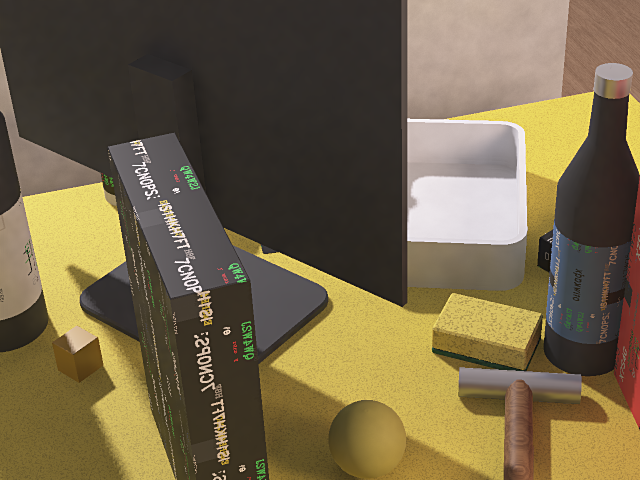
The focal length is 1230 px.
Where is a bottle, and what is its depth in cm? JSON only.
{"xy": [593, 235], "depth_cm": 106.0}
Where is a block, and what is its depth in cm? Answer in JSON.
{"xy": [77, 354], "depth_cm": 115.8}
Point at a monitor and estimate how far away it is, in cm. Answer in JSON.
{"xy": [245, 124], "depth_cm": 107.9}
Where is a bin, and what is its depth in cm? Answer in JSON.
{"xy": [466, 203], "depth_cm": 138.9}
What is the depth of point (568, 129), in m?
1.516
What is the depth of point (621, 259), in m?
1.078
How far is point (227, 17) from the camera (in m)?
1.025
